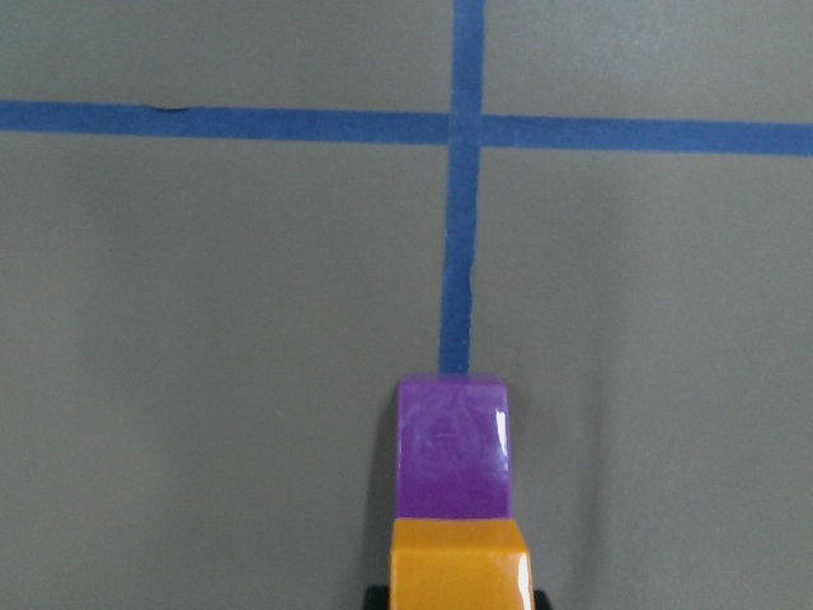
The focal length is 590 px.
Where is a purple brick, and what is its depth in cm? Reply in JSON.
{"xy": [452, 416], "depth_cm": 16.4}
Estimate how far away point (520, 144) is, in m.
0.187
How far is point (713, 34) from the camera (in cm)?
18.3
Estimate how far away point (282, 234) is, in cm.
19.1
